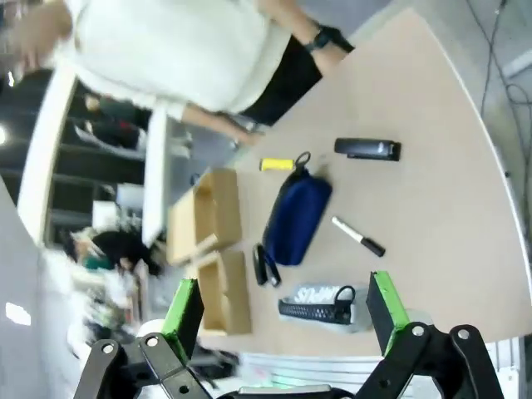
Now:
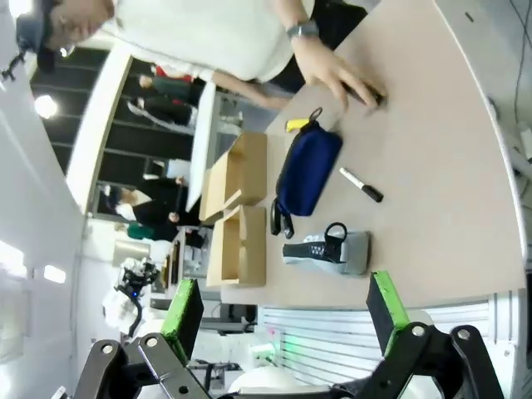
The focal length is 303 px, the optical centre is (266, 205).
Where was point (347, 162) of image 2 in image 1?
[340, 211]
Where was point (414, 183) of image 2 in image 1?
[418, 238]
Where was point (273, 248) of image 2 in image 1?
[259, 298]
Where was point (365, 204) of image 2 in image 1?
[364, 258]
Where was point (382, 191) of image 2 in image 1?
[384, 245]
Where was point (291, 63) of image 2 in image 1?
[262, 95]
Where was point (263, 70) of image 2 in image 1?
[232, 103]
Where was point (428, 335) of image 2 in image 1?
on the gripper
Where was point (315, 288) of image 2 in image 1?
[311, 339]
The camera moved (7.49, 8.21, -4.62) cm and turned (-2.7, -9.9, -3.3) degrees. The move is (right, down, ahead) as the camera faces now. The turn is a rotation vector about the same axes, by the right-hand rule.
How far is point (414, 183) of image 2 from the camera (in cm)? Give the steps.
Match in image 1: (418, 238)
Lens distortion: too large to triangulate
Depth by eye ≈ 42.8 cm
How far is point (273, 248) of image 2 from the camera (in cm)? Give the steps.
Match in image 1: (259, 298)
Lens distortion: small
With the camera's turn undone = (259, 298) rotated by (2.7, 9.9, 3.3) degrees = (306, 284)
Parallax in y = 284 − 248 = 36 px
Pixels from centre = 284 − 205 = 79 px
Depth = (focal length × move down − pixels from centre × move ahead) ÷ parallax = (303 × 8.21 − 79 × (-4.62)) ÷ 36 = (2487.63 − (-364.98)) ÷ 36 = 2852.61 ÷ 36 = 79.2 cm
